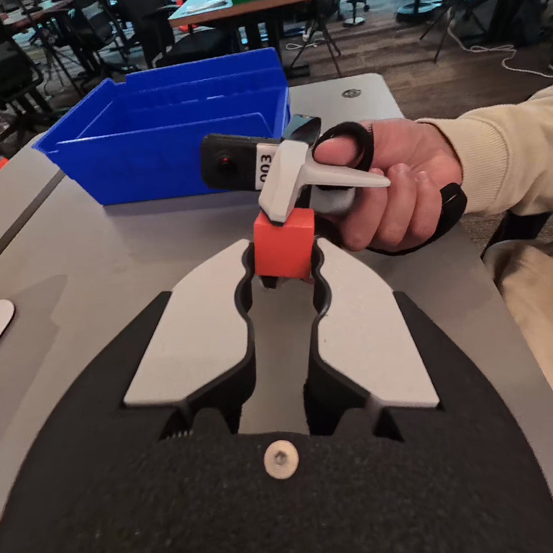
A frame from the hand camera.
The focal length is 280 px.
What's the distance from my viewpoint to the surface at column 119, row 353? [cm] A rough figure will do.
8

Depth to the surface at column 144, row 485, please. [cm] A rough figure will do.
5

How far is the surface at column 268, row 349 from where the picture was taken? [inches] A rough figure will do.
10

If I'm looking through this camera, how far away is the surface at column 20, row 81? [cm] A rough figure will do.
219

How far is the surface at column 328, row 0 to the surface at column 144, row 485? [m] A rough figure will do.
4.55

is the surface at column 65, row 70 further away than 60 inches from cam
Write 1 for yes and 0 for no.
1

